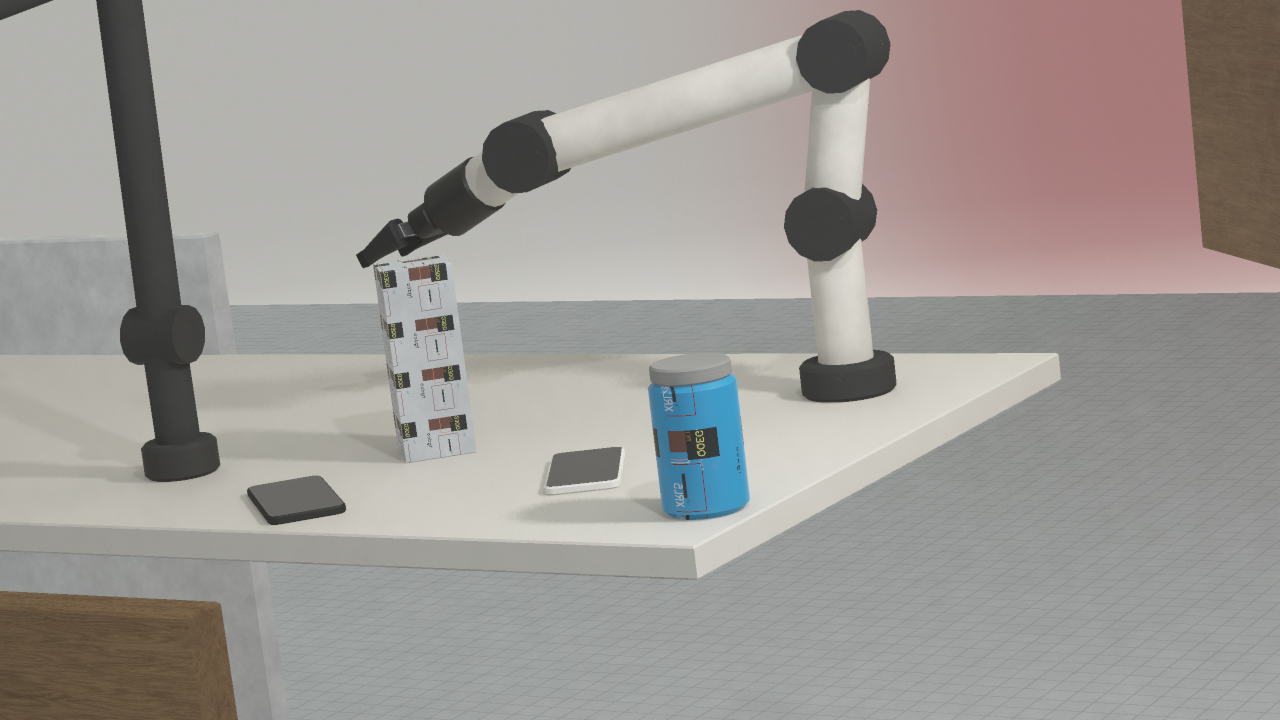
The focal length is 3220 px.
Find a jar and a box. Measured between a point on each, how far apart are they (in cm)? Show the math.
Jar: at (698, 436), depth ≈ 278.6 cm
Box: at (424, 358), depth ≈ 316.5 cm
Difference in the image plane ≈ 27.1 cm
Depth difference = 316.5 - 278.6 = 37.9 cm
Distance = sqrt(difference in the image plane^2 + depth difference^2) = sqrt(27.1^2 + 37.9^2) = 46.6 cm
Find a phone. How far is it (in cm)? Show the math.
Pixel: (585, 471)
Edge pixels: (547, 475), (622, 466)
Span in the image = sqrt((622 - 547)^2 + (475 - 466)^2) = 76 px
Actual span ≈ 7.0 cm
Distance = focal length * actual span / span in the image = 3220 * 7.0 / 76 = 296.6 cm
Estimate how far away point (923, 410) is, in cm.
313.7
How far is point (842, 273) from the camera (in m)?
3.211
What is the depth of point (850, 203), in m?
3.188
